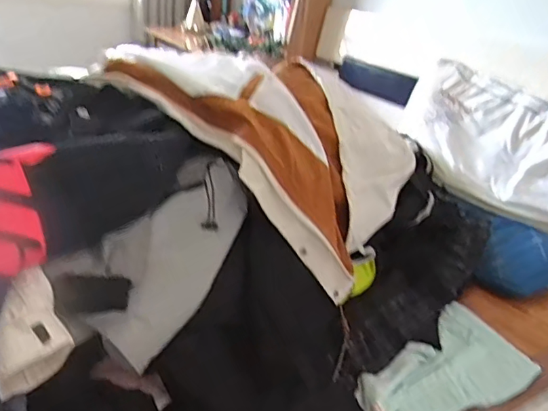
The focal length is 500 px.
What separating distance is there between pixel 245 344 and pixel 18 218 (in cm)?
33.7

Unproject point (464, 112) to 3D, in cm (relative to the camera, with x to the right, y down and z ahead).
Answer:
(55.3, -27.1, 146.5)

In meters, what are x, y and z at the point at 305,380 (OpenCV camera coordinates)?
(0.046, 0.253, 0.729)

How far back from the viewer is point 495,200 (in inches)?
51.31

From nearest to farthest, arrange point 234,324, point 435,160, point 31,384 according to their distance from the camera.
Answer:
point 31,384, point 234,324, point 435,160

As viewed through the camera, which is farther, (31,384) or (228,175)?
(228,175)

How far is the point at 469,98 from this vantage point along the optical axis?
4.775 feet

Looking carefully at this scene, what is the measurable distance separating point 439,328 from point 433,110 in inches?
30.04

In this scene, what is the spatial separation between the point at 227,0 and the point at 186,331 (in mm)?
2317

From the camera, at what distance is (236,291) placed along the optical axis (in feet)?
2.35

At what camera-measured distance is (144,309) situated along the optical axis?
632 millimetres

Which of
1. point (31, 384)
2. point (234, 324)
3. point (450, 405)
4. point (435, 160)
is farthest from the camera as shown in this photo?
point (435, 160)

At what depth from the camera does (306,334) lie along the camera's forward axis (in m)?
0.75

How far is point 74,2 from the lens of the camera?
231.2 cm

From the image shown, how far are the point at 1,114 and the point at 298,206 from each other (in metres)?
0.42

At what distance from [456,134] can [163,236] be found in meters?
1.06

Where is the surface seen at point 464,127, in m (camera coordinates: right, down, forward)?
(0.550, -0.226, 1.457)

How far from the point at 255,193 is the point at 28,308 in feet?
1.07

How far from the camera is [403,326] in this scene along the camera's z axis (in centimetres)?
96.5

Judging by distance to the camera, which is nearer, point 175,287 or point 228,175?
point 175,287

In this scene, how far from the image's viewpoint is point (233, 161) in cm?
75.8

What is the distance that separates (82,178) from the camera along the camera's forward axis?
2.118 feet

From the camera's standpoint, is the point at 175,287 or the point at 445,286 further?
the point at 445,286
